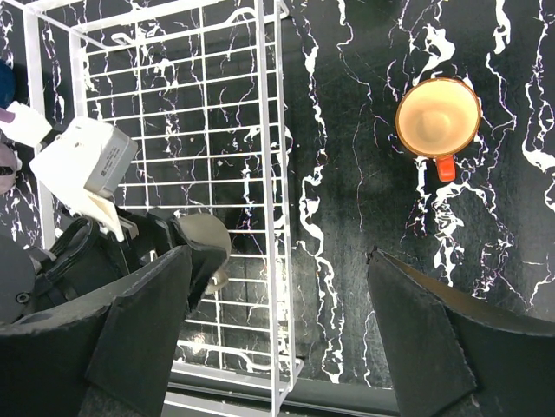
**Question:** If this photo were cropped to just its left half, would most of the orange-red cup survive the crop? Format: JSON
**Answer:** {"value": "no"}

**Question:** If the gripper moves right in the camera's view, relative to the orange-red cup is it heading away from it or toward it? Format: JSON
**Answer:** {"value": "toward it"}

